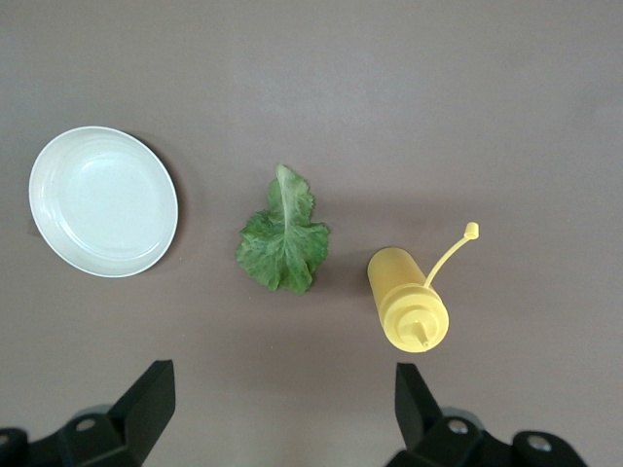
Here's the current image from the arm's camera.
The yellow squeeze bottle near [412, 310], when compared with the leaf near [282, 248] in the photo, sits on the right.
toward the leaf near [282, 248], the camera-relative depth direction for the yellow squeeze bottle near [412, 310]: farther
